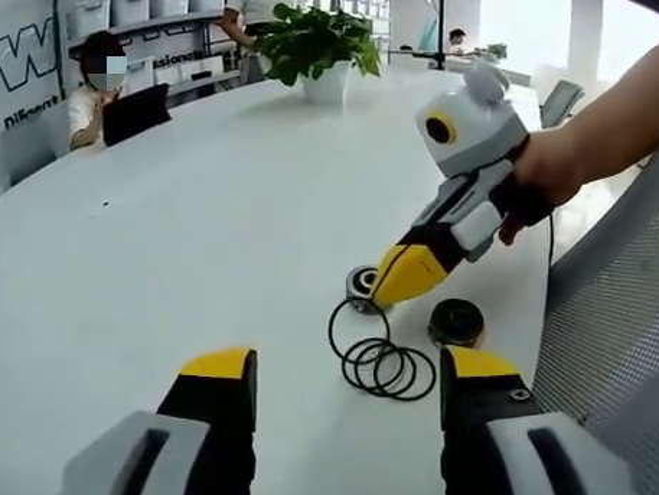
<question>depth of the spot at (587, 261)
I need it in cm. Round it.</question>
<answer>Around 22 centimeters</answer>
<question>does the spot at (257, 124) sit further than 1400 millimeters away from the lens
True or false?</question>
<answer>False</answer>
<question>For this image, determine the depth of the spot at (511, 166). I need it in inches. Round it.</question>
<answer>Around 7 inches</answer>
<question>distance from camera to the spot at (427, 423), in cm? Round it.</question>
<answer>Around 17 centimeters</answer>
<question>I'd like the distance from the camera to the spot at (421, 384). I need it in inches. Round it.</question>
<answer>Around 8 inches</answer>
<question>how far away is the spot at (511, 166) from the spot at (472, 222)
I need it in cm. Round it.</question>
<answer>Around 5 centimeters</answer>
